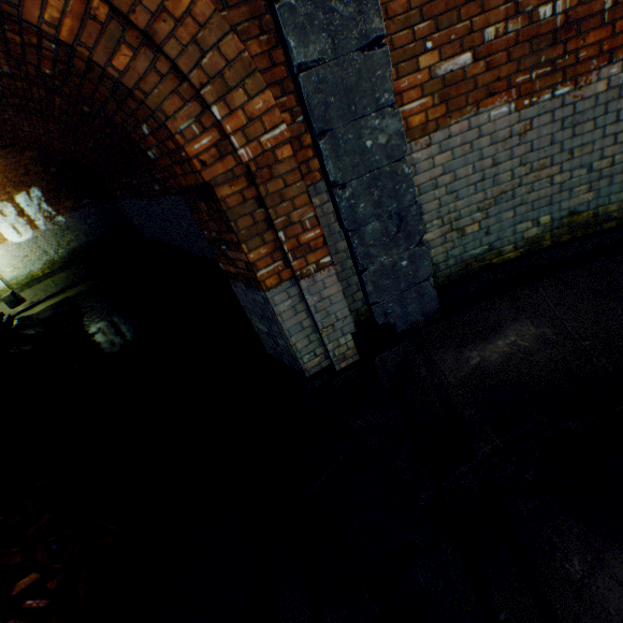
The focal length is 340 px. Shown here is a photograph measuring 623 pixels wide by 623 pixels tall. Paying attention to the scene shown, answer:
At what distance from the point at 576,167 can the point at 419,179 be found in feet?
4.82

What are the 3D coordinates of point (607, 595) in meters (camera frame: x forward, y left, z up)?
(1.85, -1.64, -1.57)

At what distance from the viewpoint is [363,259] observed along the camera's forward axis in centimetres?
303

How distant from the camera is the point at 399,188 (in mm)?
2825

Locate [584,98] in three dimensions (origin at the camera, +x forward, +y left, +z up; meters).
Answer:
(2.81, -2.27, 1.76)

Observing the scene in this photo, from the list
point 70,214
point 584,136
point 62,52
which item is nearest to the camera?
point 62,52

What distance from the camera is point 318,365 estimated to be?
364 centimetres

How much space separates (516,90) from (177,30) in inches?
101

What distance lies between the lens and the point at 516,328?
3.31m

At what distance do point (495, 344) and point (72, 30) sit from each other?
3.90 m

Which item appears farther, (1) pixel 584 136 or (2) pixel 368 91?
(1) pixel 584 136

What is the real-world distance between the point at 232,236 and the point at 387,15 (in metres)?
1.96

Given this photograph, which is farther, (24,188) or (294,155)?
(24,188)

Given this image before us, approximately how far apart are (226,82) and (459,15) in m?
1.78

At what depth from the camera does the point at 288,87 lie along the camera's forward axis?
2.49m

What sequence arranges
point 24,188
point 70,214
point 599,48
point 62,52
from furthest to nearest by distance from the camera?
1. point 70,214
2. point 24,188
3. point 599,48
4. point 62,52

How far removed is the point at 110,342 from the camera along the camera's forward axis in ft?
25.9

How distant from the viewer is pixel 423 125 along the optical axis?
2.82 metres

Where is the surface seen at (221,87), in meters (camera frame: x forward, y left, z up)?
(2.26, 0.58, 1.45)

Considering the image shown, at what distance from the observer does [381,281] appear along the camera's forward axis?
3176 mm

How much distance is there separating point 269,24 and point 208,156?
93 cm

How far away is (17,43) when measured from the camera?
7.35 feet

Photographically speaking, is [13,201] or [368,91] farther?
[13,201]
